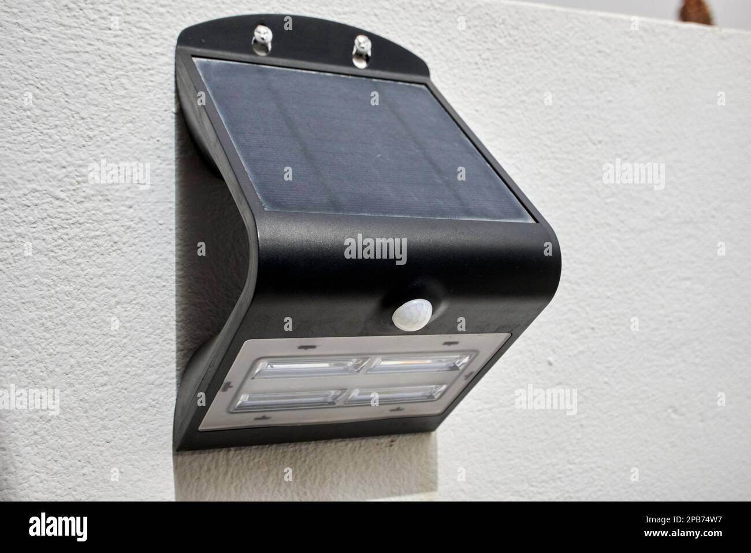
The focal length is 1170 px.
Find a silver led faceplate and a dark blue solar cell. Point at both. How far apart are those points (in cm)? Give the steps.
Silver led faceplate: pixel (345, 378), depth ~ 53.9 cm
Dark blue solar cell: pixel (353, 145), depth ~ 53.6 cm
Difference in the image plane ~ 10.7 cm
Depth difference = 53.9 - 53.6 = 0.3 cm
Straight-line distance = sqrt(difference in the image plane**2 + depth difference**2) = sqrt(10.7**2 + 0.3**2) = 10.7 cm
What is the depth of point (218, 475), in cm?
57.5
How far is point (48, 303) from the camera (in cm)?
54.7
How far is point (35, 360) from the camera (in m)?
0.543
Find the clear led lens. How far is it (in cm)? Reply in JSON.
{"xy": [287, 400], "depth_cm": 54.5}
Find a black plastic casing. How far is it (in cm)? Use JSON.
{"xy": [315, 243], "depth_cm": 47.2}
